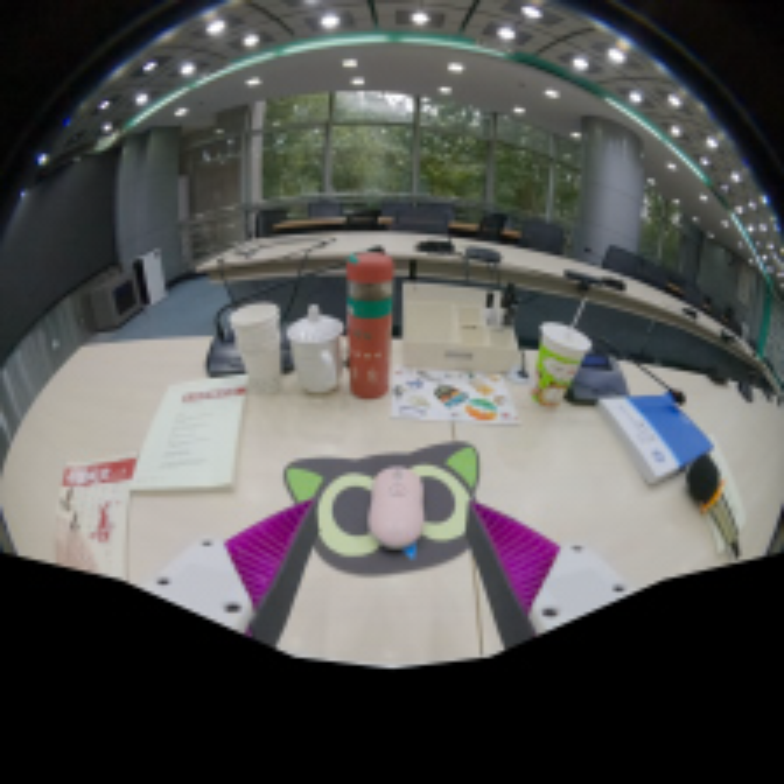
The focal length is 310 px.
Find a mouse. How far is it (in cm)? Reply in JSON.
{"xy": [397, 519], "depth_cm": 28.3}
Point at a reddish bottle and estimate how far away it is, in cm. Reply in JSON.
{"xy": [372, 274], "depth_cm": 38.2}
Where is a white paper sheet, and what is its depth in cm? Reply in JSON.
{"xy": [190, 439], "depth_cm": 38.1}
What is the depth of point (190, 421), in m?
0.410
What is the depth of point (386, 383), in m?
0.492
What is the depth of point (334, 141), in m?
3.454
